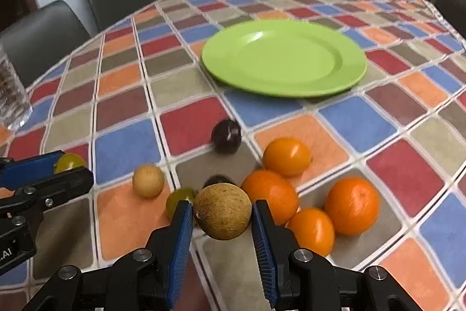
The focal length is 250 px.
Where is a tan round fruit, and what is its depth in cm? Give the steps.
Position in the image: (222, 211)
Edges: (198, 190), (246, 229)
Span in pixels = sqrt((246 - 198)^2 + (229 - 190)^2) = 62 px
Actual span: about 2.9 cm
Depth = focal length * actual span / span in pixels = 250 * 2.9 / 62 = 11.7 cm
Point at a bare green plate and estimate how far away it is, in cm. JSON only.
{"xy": [284, 59], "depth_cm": 32.5}
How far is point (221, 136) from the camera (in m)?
0.214
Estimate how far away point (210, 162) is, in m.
0.219
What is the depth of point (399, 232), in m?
0.149
